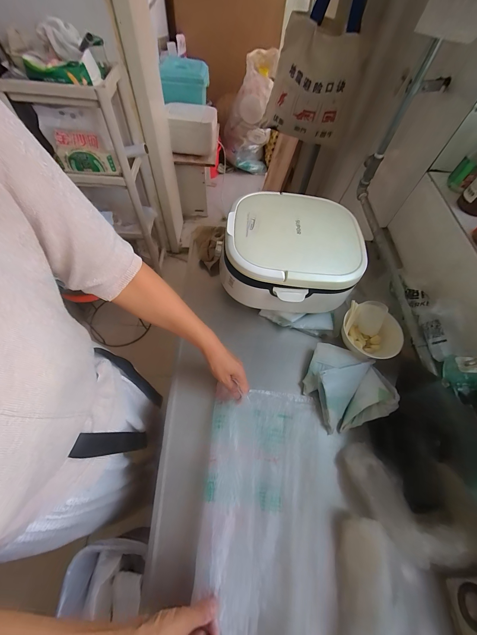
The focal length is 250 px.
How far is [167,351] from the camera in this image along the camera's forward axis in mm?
1476

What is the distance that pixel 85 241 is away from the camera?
0.271m

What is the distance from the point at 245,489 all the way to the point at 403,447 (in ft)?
1.268

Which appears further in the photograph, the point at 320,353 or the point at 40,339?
the point at 320,353

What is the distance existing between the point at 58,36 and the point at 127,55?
32.7 cm

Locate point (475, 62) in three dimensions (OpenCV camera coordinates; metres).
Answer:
(0.519, -0.557, 0.547)

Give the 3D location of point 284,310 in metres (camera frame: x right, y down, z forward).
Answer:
(0.112, -0.016, 0.608)

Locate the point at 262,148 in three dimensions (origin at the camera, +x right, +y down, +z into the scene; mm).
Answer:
(207, -1487, 2203)

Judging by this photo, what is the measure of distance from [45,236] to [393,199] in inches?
55.67

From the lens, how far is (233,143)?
2.057 meters

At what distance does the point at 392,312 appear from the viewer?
608 mm

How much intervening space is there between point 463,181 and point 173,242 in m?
1.561

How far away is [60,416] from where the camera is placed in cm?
23.5

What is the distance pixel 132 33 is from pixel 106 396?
132.3 centimetres

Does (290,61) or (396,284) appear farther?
(290,61)

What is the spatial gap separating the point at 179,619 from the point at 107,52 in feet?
4.862

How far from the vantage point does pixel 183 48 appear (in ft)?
5.840

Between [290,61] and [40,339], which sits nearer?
[40,339]

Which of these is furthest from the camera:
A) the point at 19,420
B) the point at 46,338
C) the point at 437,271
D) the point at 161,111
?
the point at 161,111

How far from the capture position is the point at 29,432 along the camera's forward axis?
201 millimetres

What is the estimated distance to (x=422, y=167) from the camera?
3.146 feet

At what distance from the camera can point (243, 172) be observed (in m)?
2.228

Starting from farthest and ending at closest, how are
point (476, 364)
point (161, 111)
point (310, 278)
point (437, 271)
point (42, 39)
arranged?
point (161, 111)
point (42, 39)
point (437, 271)
point (310, 278)
point (476, 364)
